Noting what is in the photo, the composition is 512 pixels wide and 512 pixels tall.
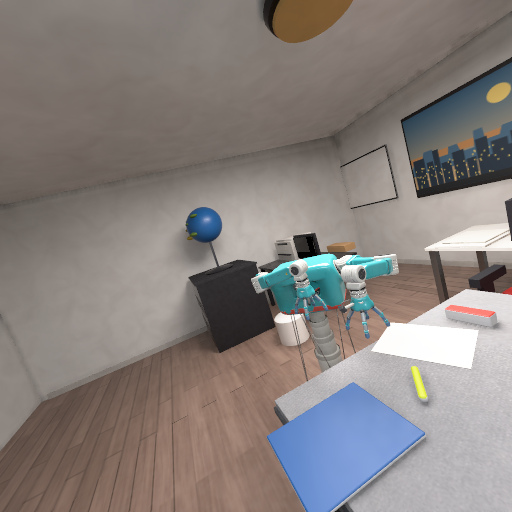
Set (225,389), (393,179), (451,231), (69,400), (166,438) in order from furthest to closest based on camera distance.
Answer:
1. (393,179)
2. (451,231)
3. (69,400)
4. (225,389)
5. (166,438)

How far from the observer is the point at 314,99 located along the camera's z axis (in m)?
3.005

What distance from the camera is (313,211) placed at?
190.69 inches

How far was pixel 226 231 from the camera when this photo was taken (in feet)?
13.979

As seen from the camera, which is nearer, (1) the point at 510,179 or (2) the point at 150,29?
(2) the point at 150,29

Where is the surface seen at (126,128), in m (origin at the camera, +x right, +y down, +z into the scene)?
(-1.238, -1.219, 2.346)

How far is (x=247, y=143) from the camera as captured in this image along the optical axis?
3842 millimetres

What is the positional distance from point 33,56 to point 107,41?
0.399m

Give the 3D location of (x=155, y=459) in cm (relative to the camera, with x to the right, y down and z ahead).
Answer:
(-76.4, 154.7, 186.5)

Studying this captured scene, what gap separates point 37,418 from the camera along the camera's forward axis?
301.2 centimetres

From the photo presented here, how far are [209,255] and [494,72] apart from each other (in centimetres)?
415.2

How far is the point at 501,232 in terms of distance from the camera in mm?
2118

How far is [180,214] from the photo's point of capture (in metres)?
3.998

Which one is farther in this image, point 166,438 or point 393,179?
point 393,179

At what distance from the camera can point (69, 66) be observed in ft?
4.845

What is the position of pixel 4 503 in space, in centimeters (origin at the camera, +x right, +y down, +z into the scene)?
(-194.2, 191.1, 189.4)

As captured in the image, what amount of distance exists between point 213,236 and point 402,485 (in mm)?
3138

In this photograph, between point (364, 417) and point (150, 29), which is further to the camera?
point (150, 29)

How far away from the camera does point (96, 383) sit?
11.369 ft

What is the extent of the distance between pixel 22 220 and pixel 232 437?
3.796 m

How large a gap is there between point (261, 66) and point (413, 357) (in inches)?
91.85

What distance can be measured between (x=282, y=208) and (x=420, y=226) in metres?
2.285

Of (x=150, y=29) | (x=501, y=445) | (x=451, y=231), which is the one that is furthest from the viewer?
(x=451, y=231)
